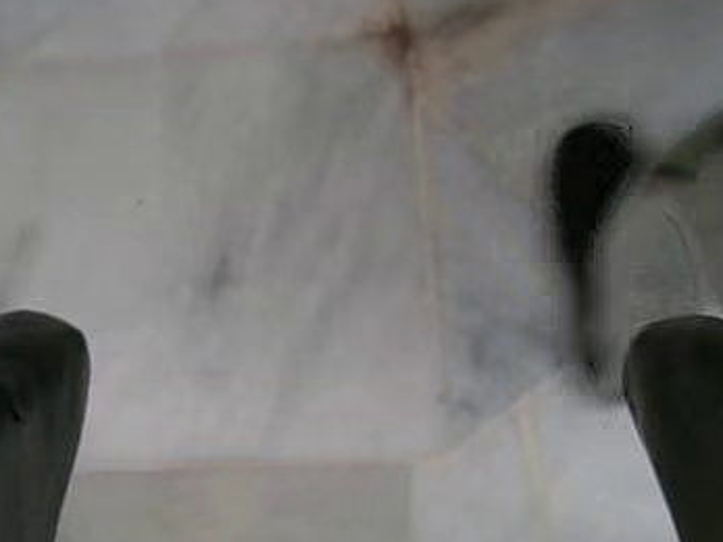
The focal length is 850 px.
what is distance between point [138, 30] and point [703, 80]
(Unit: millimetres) Around 386 millimetres, point to point.
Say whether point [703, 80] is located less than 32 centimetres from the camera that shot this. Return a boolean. False
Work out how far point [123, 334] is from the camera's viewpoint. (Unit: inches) 25.1 inches from the camera.
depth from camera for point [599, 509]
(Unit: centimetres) It's 63.3 centimetres away.
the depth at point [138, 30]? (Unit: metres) Roughly 0.602 metres from the viewpoint.
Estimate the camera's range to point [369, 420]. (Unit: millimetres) The camera is 635 millimetres from point [369, 420].
